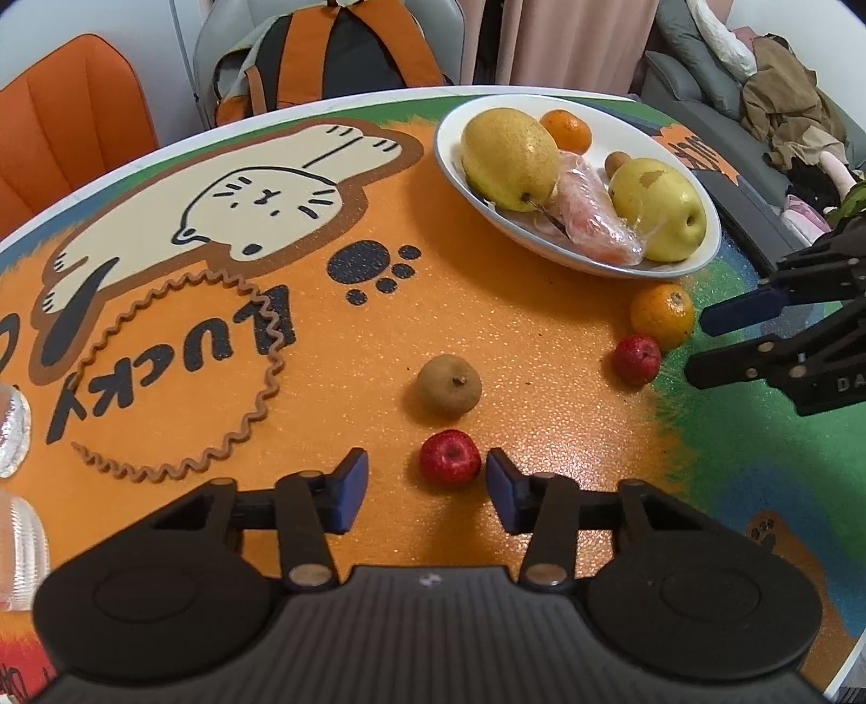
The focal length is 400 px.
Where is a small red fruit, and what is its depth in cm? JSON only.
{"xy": [449, 458], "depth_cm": 15.3}
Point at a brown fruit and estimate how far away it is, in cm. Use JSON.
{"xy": [449, 384], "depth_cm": 16.6}
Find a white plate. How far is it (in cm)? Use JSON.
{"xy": [611, 135], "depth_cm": 27.7}
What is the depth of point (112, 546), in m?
0.052
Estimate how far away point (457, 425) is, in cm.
18.1
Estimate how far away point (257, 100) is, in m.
0.455
